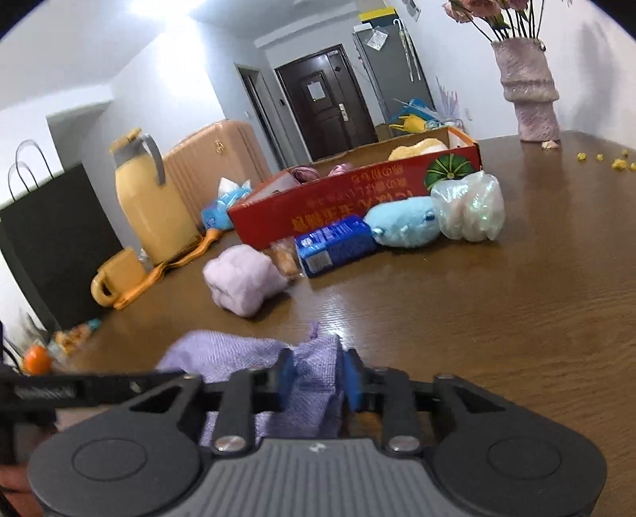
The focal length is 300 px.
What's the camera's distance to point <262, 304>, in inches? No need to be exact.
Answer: 11 in
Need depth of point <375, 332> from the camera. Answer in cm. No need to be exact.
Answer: 19 cm
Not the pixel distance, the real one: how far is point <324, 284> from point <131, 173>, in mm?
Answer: 526 mm
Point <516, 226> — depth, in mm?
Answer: 224 mm
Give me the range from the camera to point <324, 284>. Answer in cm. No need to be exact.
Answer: 26 cm
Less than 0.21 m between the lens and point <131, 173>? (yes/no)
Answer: no
